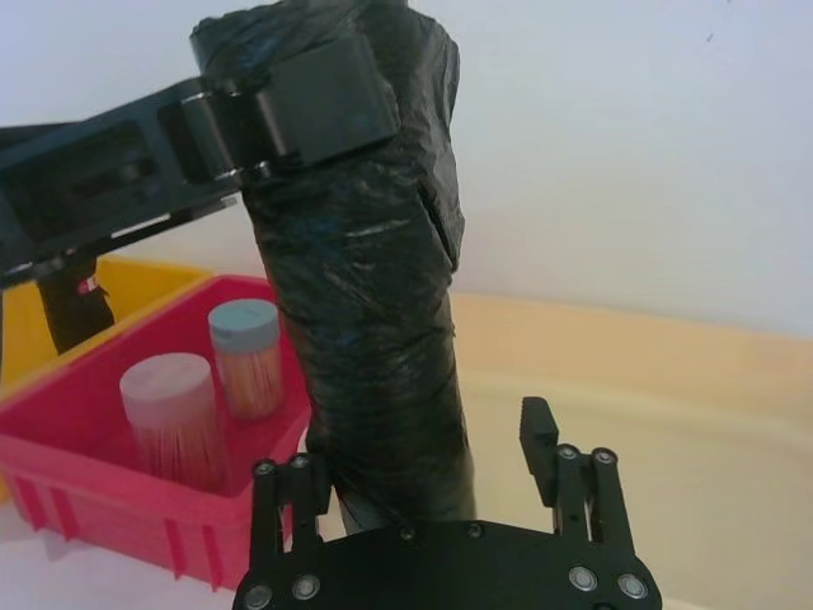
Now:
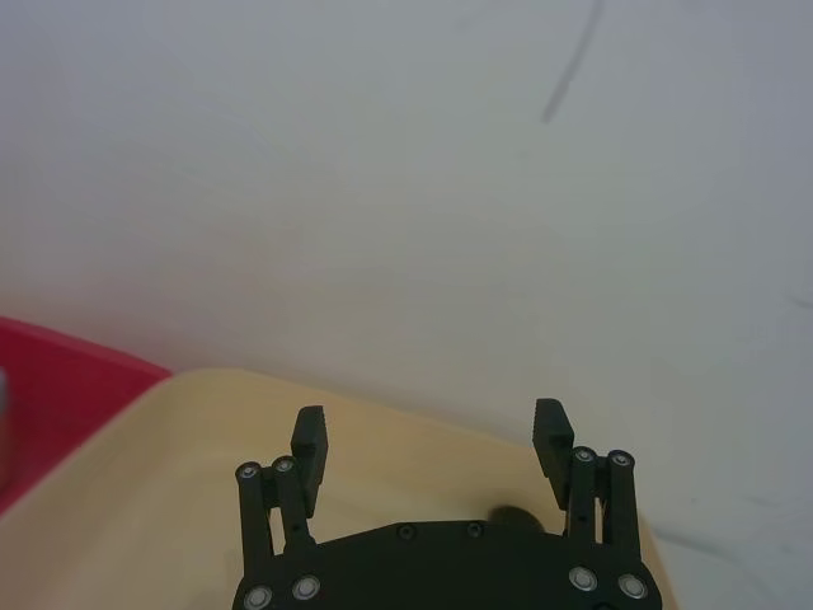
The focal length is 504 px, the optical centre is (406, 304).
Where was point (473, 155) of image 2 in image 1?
[658, 52]
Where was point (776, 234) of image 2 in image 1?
out of view
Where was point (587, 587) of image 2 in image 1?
on the gripper
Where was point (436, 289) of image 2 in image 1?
[628, 193]
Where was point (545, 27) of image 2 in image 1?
out of view
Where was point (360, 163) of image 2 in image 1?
[545, 83]
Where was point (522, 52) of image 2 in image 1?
out of view
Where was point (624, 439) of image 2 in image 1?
out of view
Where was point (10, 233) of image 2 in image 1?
[232, 211]
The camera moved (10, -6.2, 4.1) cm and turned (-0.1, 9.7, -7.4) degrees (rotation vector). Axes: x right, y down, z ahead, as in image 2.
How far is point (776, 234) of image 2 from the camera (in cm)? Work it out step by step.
In image 1: out of view, so can't triangulate
Estimated depth ≈ 36.0 cm
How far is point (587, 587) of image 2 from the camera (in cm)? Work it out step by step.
In image 1: it moves with the camera, so can't triangulate
Estimated depth ≈ 9.9 cm
